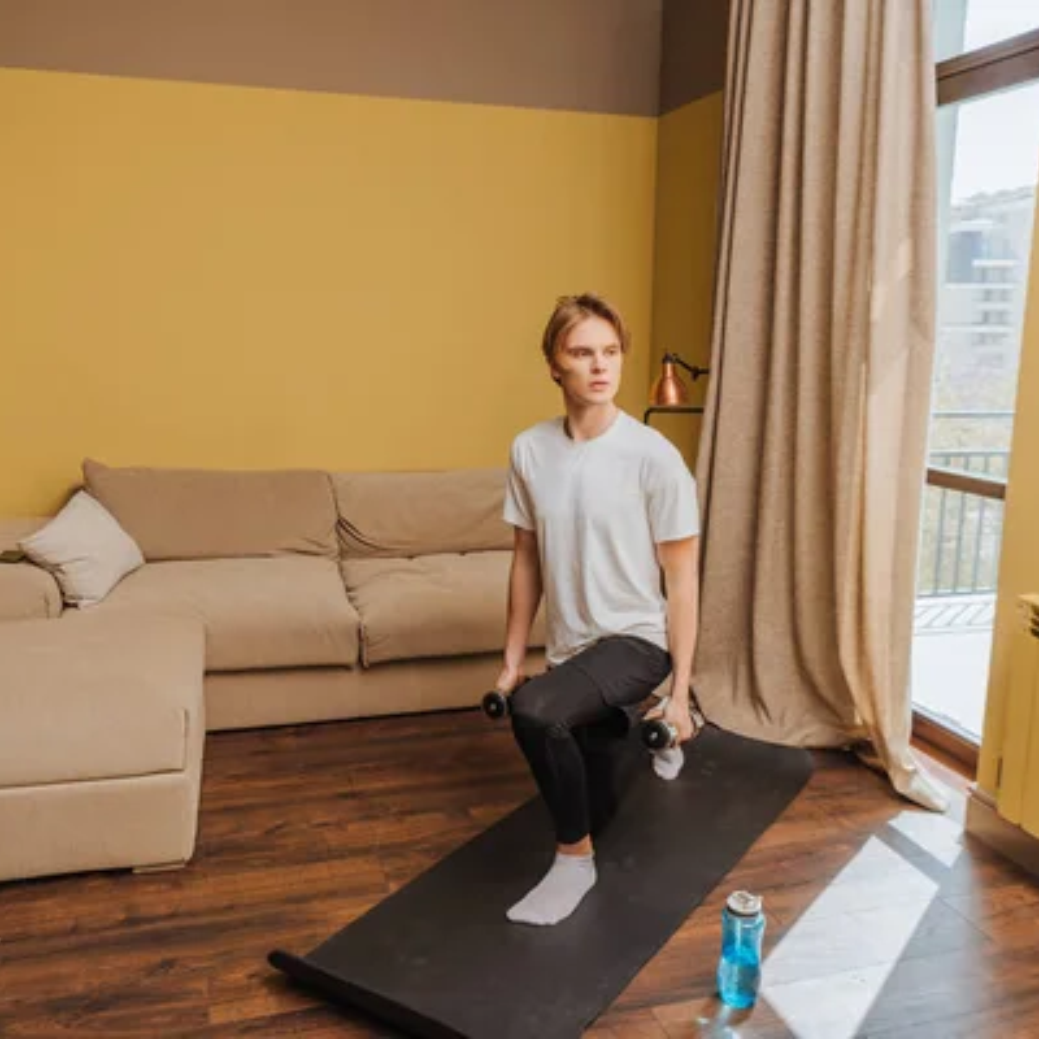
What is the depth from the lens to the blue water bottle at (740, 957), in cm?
203.1
